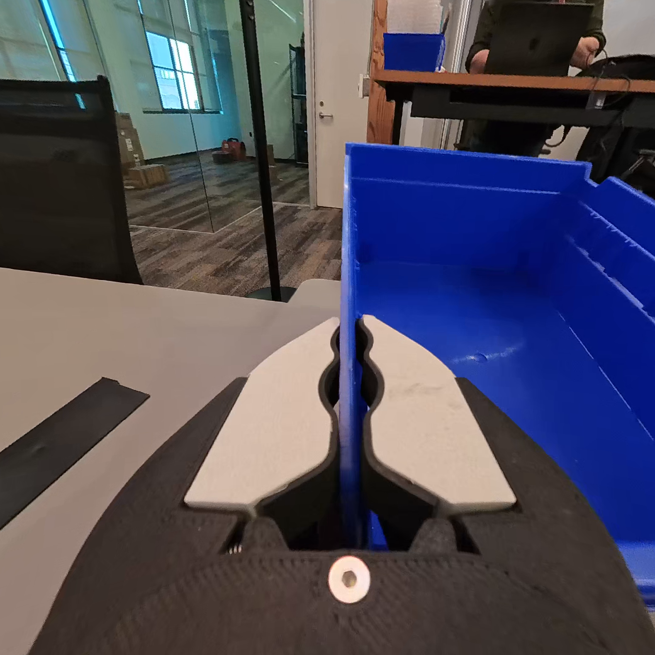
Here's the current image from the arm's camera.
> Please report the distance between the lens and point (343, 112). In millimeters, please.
3527mm
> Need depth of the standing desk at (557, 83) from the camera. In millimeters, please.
1143mm
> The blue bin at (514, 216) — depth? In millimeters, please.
302mm
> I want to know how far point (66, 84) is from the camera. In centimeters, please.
77.2cm
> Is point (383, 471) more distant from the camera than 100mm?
no
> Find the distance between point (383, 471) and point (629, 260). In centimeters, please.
26.2cm
